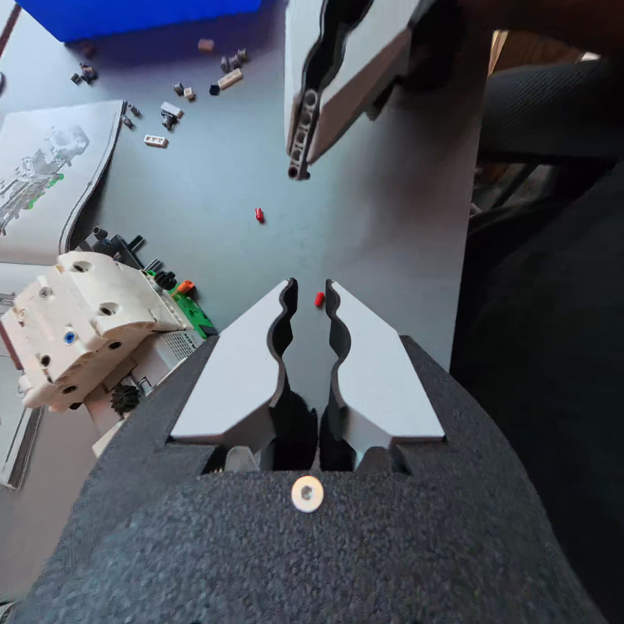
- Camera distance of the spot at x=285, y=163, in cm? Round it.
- ~22 cm.
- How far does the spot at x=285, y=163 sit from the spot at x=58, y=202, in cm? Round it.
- ~23 cm.
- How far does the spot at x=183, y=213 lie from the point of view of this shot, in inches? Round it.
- ~9 in.
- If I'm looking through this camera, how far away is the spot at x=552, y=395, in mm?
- ~159 mm.
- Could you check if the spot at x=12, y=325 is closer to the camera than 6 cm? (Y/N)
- N.
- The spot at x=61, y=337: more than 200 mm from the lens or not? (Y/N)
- N.
